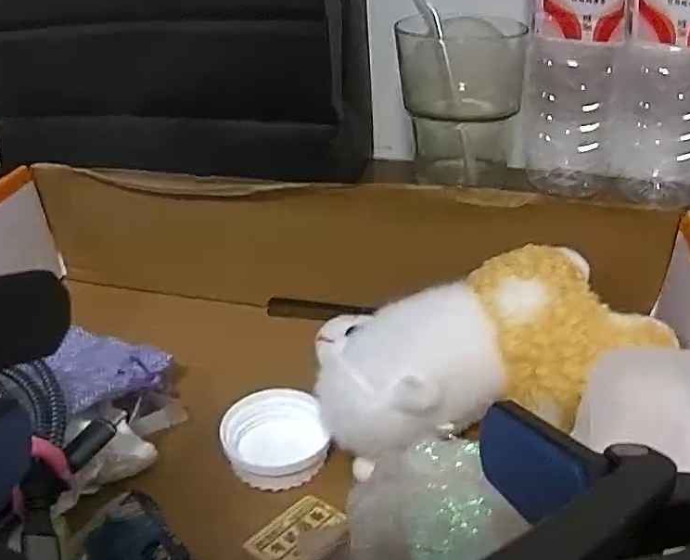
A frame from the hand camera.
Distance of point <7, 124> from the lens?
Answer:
About 44.0 cm from the camera.
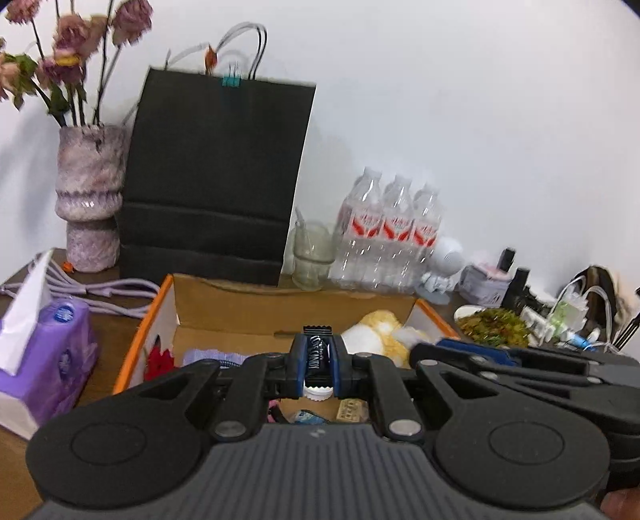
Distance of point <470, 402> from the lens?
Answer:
About 6.4 cm from the camera.
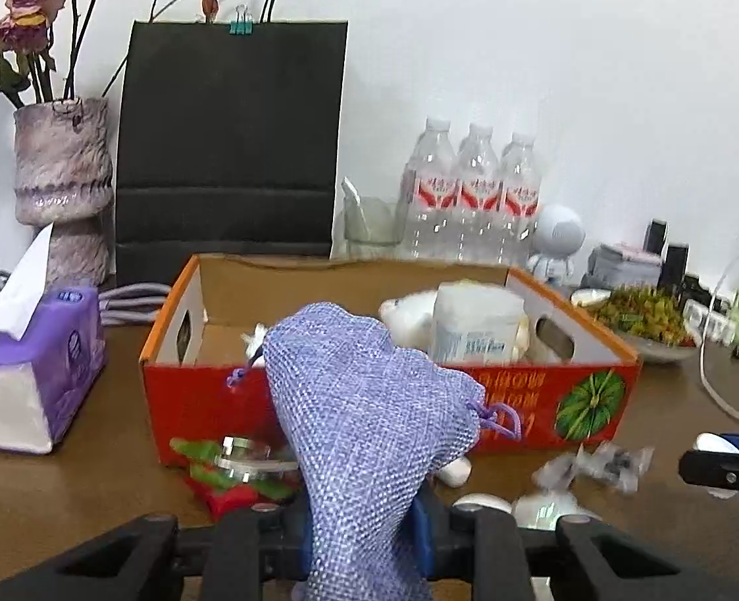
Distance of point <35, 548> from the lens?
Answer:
About 18.9 cm from the camera.
